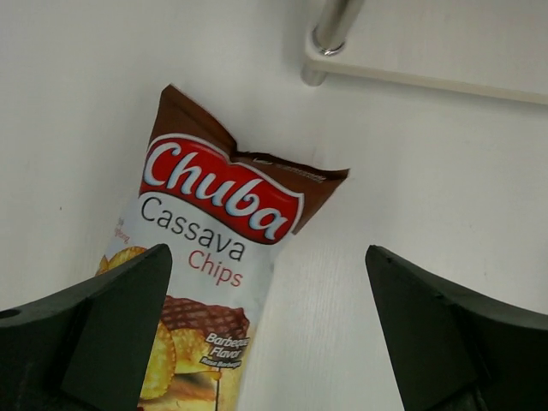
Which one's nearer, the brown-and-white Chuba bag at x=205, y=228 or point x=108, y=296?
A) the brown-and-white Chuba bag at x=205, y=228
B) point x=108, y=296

B)

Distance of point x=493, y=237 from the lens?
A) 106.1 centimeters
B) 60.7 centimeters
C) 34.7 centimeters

C)

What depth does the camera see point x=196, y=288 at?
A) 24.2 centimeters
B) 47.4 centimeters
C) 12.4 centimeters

A)

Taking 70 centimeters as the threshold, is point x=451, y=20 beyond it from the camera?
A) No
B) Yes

A)

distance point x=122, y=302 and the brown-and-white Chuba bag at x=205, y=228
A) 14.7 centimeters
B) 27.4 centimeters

A)

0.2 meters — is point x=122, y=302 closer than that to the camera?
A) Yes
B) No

A)

